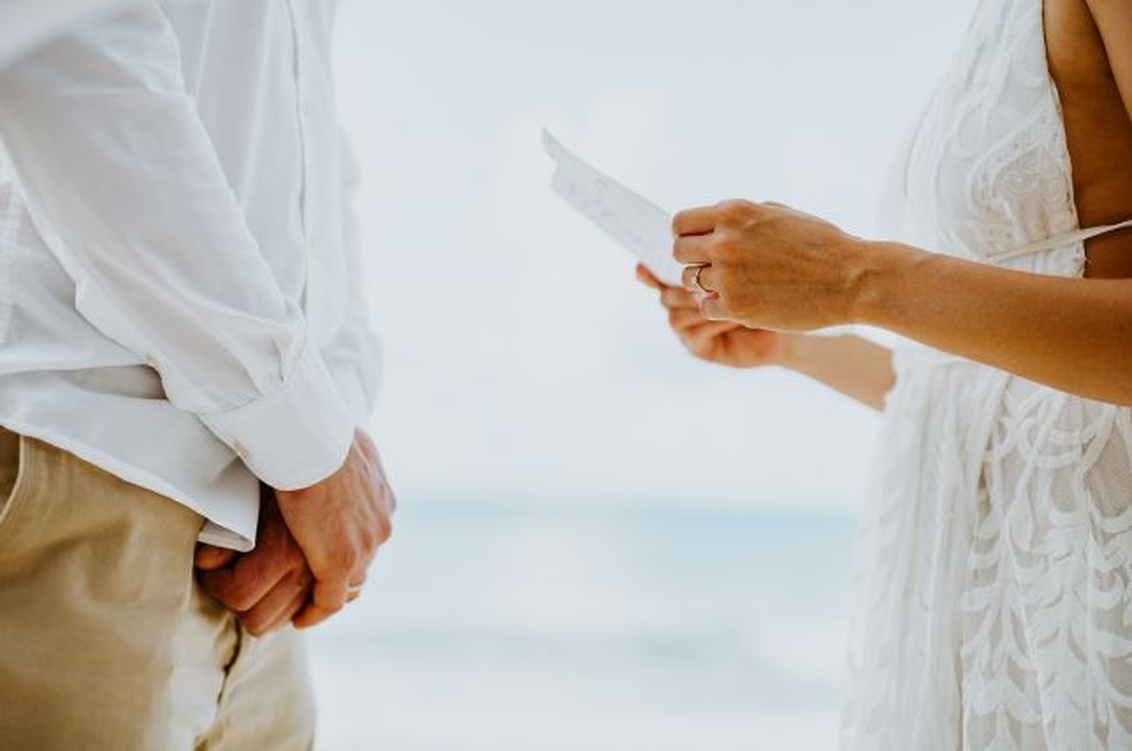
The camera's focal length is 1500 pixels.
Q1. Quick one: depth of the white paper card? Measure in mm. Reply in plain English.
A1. The white paper card has a depth from the camera of 926 mm.

